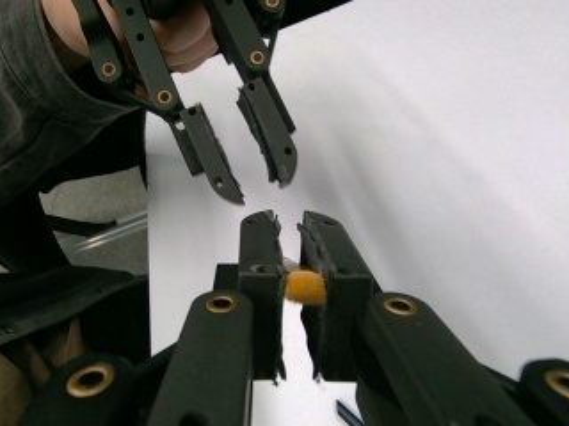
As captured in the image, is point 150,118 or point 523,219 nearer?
point 523,219

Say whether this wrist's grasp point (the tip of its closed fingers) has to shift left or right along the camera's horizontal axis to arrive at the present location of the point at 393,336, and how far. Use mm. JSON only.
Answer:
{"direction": "right", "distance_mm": 20}

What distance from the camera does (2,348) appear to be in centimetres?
31.6

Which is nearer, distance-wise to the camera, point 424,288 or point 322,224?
point 322,224

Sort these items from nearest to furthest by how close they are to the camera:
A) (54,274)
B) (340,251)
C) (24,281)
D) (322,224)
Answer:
(340,251) < (322,224) < (24,281) < (54,274)

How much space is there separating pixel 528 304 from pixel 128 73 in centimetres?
22.0

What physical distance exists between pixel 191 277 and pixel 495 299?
0.185m

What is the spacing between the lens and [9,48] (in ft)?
0.753

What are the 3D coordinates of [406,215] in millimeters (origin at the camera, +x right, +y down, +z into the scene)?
(78, 2, 259)

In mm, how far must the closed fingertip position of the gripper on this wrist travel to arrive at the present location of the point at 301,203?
178

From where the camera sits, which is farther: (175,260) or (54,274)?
(54,274)

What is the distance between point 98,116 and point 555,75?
0.343 m

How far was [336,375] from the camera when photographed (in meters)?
0.083

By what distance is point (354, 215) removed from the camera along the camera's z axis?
0.270 metres

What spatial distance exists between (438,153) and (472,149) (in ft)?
0.070

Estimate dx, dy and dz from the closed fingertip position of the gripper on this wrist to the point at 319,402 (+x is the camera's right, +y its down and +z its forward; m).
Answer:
(0.019, 0.089, 0.085)

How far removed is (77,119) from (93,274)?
0.819 feet

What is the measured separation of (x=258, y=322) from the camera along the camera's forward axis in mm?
79

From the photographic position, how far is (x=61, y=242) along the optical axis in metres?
1.338

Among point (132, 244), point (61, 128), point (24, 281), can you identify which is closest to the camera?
point (61, 128)

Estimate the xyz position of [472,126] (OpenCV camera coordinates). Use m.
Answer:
(0.137, -0.063, 0.296)

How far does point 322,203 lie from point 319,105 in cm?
12.2

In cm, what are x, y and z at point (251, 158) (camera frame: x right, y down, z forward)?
(-2.9, -4.7, 33.7)

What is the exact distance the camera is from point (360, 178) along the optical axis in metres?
0.291

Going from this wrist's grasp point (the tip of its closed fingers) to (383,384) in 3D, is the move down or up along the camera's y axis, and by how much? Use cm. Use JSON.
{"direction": "down", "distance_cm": 2.3}

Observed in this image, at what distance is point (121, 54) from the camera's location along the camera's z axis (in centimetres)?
15.8

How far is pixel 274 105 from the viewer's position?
151 mm
